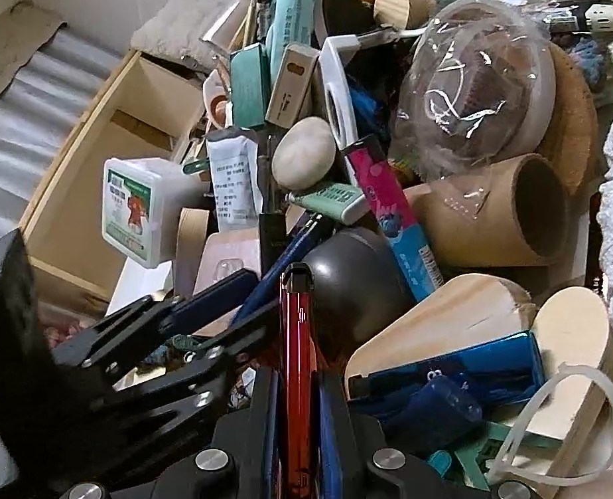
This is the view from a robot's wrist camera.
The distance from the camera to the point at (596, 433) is 10cm.
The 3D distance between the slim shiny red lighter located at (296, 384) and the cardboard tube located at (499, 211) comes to 9cm.
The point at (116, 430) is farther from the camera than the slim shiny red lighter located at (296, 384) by 3cm.
